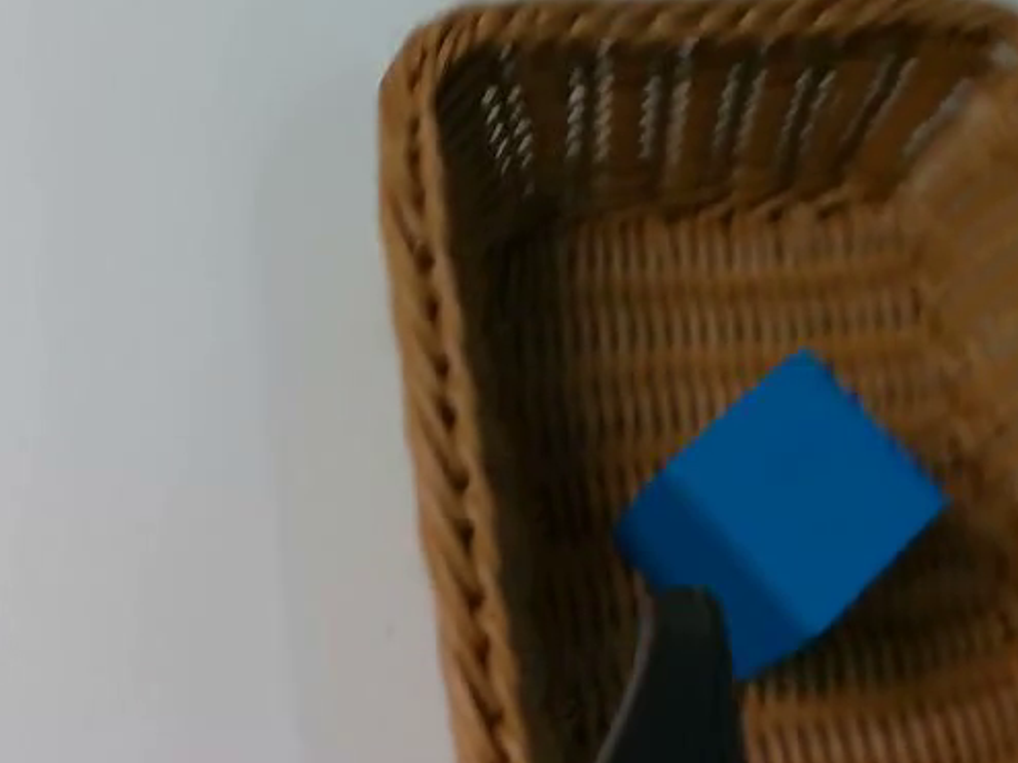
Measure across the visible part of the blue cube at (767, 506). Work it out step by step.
Actual span ≈ 5.0 cm
Endpoints: (700, 436), (855, 598)
Span in the image = √((855 − 700)² + (598 − 436)²) = 224 px
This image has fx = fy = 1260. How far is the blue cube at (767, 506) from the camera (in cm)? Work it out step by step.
Depth = focal length × actual span / span in the image = 1260 × 5.0 / 224 = 28.1 cm
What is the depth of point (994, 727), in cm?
33.6
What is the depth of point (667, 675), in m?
0.121
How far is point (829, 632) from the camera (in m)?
0.338
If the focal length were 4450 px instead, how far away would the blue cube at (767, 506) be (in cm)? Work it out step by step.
Depth = focal length × actual span / span in the image = 4450 × 5.0 / 224 = 99.3 cm
